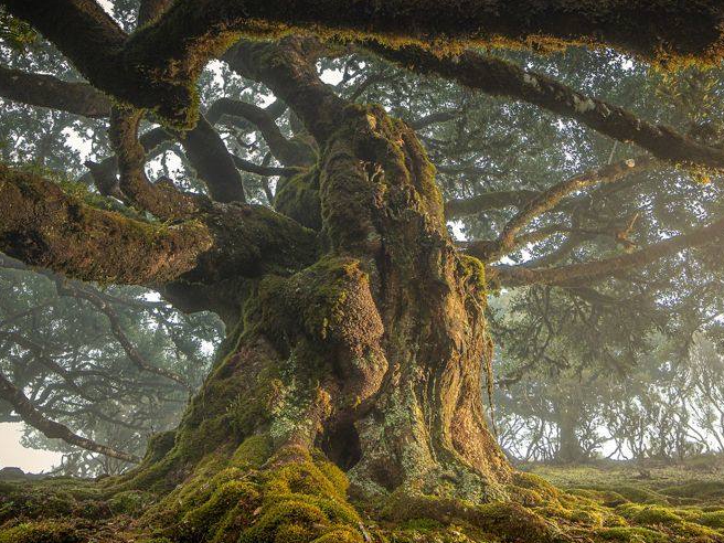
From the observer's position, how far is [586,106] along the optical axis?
7067 millimetres

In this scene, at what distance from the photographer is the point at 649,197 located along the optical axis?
50.4 feet

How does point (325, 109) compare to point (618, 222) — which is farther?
point (618, 222)

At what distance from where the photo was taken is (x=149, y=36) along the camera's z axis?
4.87 m

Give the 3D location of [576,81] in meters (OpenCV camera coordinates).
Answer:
(5.62, -5.06, 12.75)

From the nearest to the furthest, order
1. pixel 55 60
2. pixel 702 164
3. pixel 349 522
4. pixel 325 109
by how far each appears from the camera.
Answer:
pixel 349 522, pixel 702 164, pixel 325 109, pixel 55 60

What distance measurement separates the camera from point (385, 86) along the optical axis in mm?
12245

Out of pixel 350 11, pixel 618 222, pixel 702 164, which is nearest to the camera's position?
pixel 350 11

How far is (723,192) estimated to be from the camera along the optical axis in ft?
48.5

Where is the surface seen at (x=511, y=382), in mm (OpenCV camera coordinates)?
(3692, 2611, 13103)

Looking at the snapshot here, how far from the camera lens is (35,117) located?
1427cm

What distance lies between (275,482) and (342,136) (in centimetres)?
590

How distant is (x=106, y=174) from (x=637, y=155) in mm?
11797

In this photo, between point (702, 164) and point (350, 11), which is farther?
point (702, 164)

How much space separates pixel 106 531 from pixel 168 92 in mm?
3971

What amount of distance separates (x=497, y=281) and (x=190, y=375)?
18.2 m

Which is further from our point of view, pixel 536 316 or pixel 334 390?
pixel 536 316

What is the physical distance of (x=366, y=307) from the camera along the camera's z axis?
245 inches

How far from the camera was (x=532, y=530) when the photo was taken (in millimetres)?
4236

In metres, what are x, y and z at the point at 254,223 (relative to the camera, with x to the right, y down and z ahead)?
(-1.71, -0.82, 7.93)

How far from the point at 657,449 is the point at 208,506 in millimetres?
26281

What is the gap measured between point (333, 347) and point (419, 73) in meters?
3.39

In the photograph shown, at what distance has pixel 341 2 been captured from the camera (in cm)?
437
